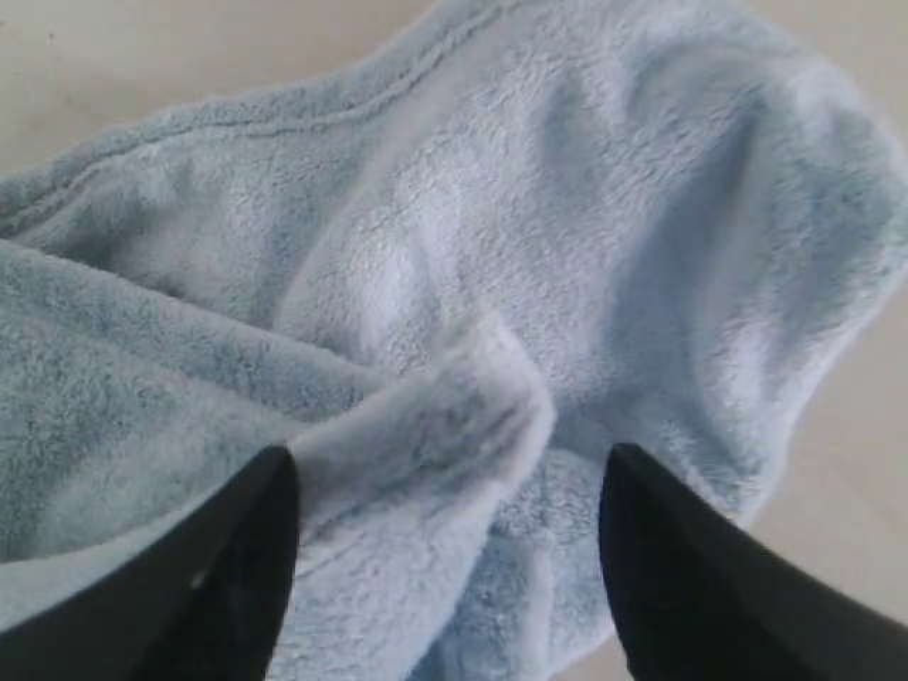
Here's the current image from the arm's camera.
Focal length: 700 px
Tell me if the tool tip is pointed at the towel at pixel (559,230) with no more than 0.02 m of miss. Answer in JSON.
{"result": false}

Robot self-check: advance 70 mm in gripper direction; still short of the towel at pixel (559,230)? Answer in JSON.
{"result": true}

